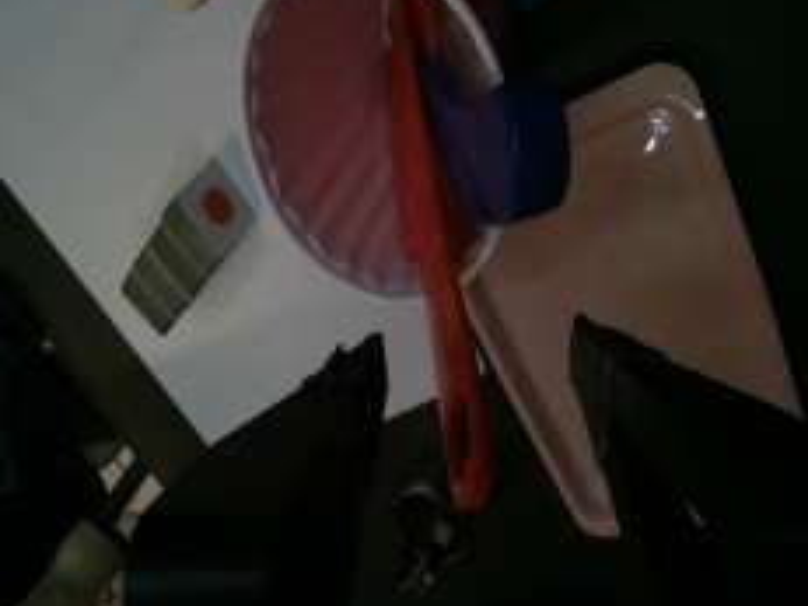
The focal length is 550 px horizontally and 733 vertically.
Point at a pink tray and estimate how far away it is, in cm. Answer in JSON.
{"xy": [648, 239], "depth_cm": 29.1}
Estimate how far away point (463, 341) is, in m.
0.147
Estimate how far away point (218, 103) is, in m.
0.322
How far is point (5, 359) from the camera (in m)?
0.473
